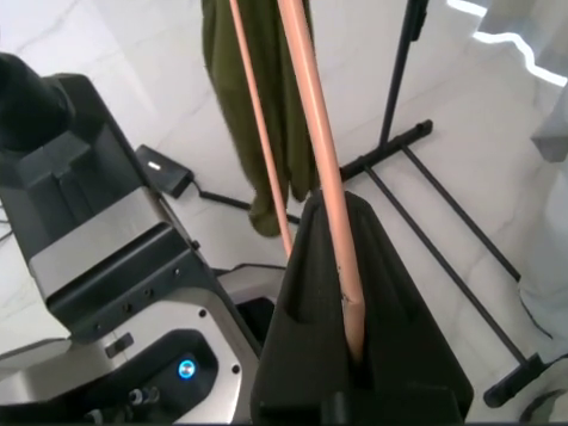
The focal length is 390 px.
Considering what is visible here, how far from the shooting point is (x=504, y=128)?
124.1 centimetres

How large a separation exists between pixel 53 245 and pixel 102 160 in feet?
0.34

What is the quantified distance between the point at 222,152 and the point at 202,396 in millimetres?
1016

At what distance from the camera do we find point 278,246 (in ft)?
3.75

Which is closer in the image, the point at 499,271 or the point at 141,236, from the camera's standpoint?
the point at 141,236

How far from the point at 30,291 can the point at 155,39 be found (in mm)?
1005

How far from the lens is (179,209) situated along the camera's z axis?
1.21m

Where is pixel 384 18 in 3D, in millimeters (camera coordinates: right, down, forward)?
(398, -766, 1490)

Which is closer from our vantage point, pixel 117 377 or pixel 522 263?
pixel 117 377

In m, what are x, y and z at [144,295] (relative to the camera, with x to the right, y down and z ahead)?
(-0.142, 0.085, 0.404)

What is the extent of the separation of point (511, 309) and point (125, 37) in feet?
5.39

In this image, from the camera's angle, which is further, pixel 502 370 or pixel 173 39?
pixel 173 39

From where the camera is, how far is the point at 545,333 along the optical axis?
673 mm

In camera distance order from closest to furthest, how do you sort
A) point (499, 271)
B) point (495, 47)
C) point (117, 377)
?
point (117, 377)
point (499, 271)
point (495, 47)

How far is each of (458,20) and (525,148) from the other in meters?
0.60

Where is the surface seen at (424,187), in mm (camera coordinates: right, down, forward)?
(439, -79, 1182)

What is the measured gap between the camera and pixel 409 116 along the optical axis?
4.271ft

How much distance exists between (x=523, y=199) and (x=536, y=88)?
1.470ft

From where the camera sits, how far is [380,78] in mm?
1373

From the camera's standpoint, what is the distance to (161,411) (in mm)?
354

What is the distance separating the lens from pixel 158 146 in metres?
1.31

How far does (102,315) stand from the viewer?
15.91 inches

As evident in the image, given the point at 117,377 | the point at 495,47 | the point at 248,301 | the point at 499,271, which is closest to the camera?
the point at 117,377
